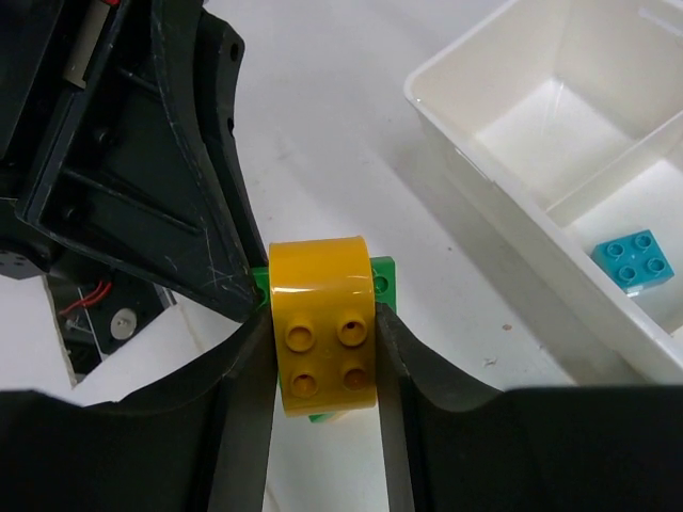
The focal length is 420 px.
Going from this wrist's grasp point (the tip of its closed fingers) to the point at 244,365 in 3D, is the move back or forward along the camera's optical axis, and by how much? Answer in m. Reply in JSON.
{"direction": "back", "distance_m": 0.057}

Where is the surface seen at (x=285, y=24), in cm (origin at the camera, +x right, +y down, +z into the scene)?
(-6.5, -26.2, 46.7)

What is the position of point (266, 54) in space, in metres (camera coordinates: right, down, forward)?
(-0.085, -0.224, 0.460)

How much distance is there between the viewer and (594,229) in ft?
0.94

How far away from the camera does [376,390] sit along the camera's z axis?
13.5 cm

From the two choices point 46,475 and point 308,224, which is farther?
point 308,224

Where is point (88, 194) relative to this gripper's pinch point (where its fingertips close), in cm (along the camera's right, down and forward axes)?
(-8.9, -4.3, 0.5)

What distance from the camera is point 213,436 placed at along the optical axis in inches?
2.72

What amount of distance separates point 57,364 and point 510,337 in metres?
0.41

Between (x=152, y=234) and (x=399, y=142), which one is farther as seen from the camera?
(x=399, y=142)

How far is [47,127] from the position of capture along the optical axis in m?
0.14

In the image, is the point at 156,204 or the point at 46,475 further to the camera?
the point at 156,204

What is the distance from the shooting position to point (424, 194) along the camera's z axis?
34.1cm

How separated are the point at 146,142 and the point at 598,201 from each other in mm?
275

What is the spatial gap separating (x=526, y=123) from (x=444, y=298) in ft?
0.51

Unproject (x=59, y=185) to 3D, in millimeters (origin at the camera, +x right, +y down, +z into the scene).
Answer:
(-97, -25, 143)

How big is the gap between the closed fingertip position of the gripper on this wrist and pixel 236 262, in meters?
0.04

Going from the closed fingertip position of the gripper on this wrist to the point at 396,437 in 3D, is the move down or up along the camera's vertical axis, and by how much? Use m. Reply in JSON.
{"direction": "down", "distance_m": 0.017}

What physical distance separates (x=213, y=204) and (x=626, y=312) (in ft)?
0.59

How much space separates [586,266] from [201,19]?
20.0 centimetres

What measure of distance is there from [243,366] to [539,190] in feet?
0.93

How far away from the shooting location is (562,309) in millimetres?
279

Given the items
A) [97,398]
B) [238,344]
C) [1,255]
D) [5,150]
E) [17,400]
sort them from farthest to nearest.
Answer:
1. [97,398]
2. [1,255]
3. [5,150]
4. [238,344]
5. [17,400]

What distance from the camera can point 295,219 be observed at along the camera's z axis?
374mm

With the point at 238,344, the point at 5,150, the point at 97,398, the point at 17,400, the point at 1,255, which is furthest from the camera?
the point at 97,398

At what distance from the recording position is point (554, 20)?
28.9 cm

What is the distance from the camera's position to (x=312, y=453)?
302 mm
